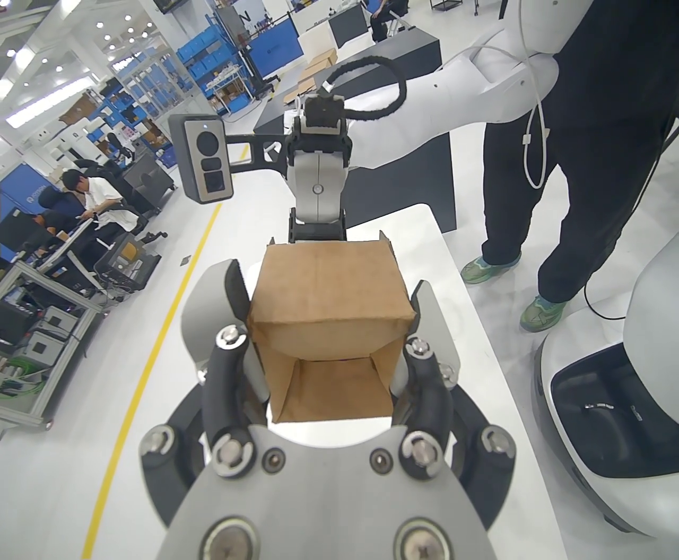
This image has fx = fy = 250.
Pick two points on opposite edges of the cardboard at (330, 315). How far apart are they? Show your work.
Physical span ≈ 10.1 cm
Opposite edges: (326, 241), (337, 419)
Span in the image = √((337 − 326)² + (419 − 241)²) = 178 px
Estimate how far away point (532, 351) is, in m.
0.97
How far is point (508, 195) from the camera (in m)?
0.81
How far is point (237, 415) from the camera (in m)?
0.07
